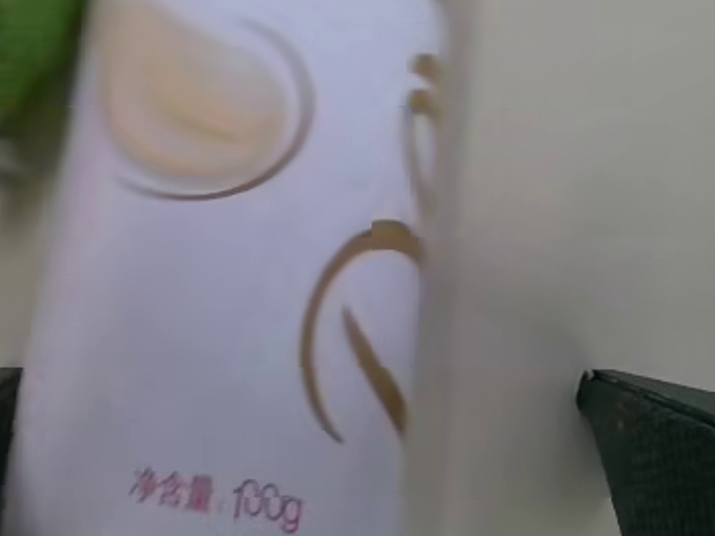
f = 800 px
[request] Checking: how far is the white tube near 242,297 from my camera right now?
[A] 3 in
[B] 6 in
[C] 10 in
[D] 18 in
[reply] [A]
[request] What is the true 3D distance from the point at 370,86 to the point at 206,437?
[A] 1 in
[B] 2 in
[reply] [B]
[request] what depth is the point at 88,368 at
Round it.
[reply] 3 in
[request] How far from the point at 518,366 is the white tube near 242,297? Round it.
[reply] 2 in
[request] Give me the depth of the point at 206,437.
[A] 14 in
[B] 7 in
[C] 3 in
[D] 1 in
[reply] [C]
[request] please estimate depth for the point at 423,191
[A] 7 in
[B] 4 in
[reply] [B]
